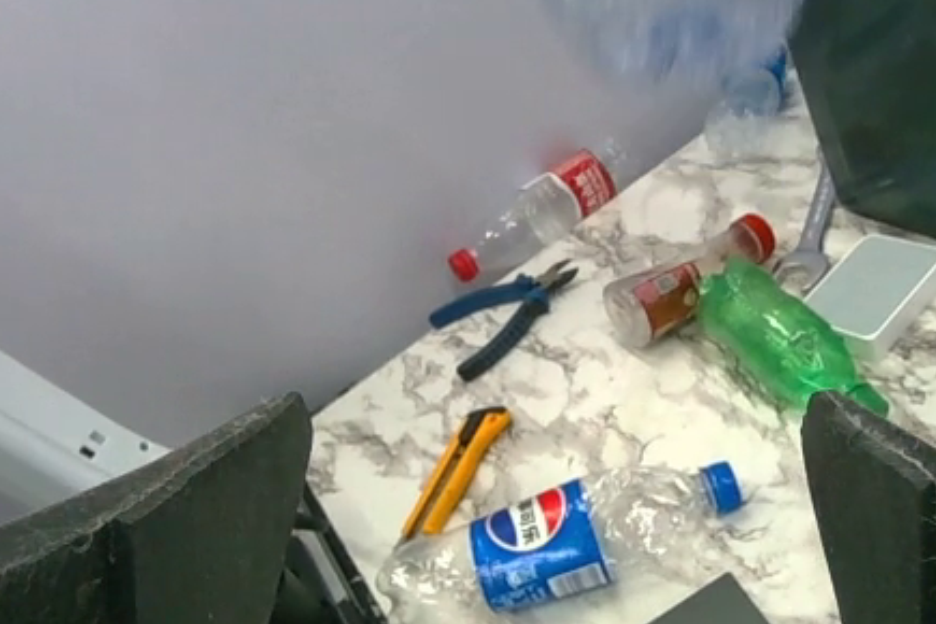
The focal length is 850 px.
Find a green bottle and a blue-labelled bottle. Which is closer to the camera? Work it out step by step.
Green bottle: at (777, 338), depth: about 56.5 cm
Blue-labelled bottle: at (566, 543), depth: about 50.8 cm
Comparison: 50.8 < 56.5
Closer: blue-labelled bottle
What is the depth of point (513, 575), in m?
0.507
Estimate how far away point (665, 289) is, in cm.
64.8
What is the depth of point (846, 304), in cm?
60.6
